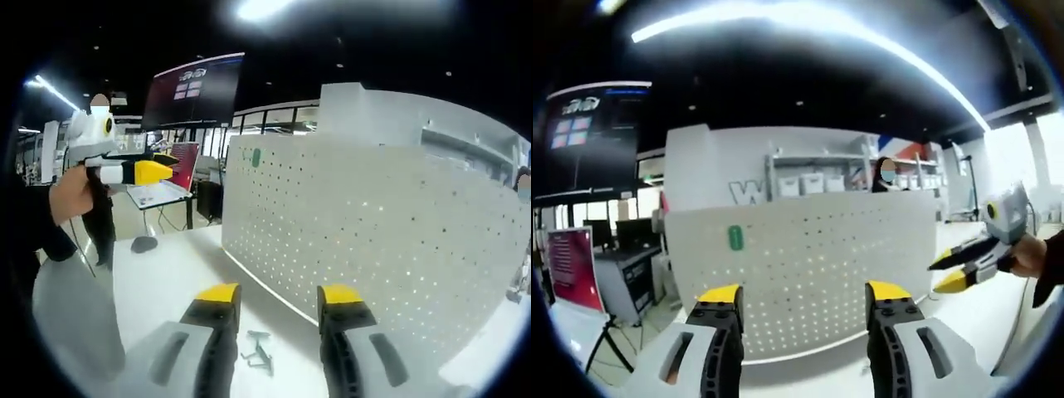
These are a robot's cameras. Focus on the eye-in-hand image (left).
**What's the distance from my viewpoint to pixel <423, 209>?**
About 17.1cm.

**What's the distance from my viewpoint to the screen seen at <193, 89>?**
About 58.8cm.

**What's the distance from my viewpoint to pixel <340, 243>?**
About 26.6cm.

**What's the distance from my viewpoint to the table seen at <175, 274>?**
About 38.7cm.

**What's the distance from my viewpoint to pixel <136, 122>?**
About 379.9cm.

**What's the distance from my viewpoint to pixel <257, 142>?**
About 38.6cm.

